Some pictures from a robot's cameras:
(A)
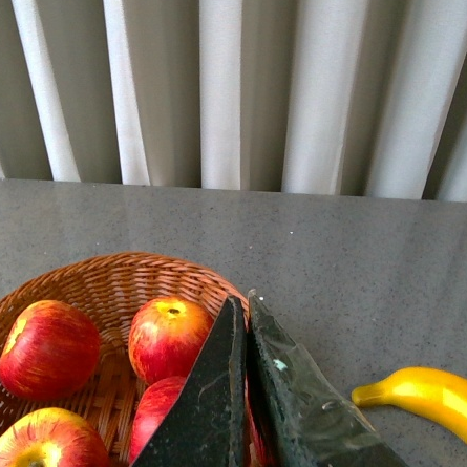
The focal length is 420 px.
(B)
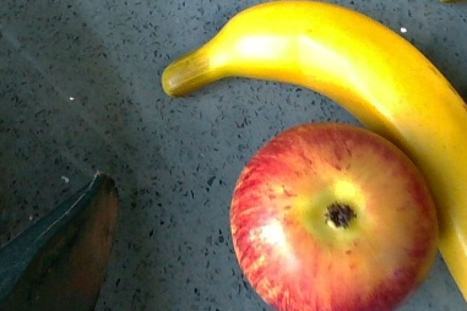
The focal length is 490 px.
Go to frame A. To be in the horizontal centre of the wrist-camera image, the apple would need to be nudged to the right.
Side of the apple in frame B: right.
